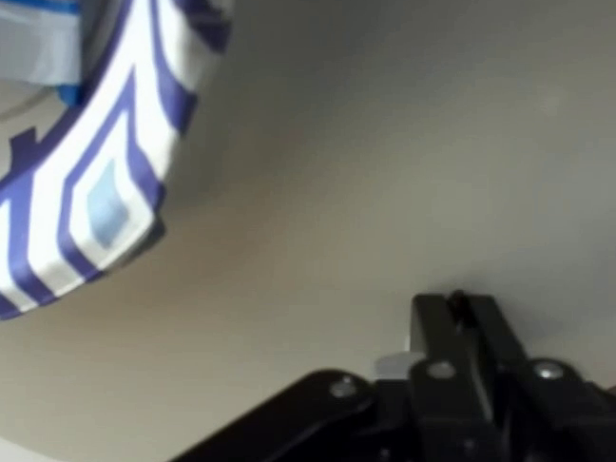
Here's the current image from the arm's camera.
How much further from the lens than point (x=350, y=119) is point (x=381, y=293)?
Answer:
0.023 m
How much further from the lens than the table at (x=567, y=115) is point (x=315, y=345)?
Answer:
0.034 m
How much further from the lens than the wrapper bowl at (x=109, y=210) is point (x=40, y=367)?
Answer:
0.068 m
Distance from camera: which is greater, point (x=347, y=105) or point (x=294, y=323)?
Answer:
Point (x=294, y=323)
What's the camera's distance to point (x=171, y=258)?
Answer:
0.168 m
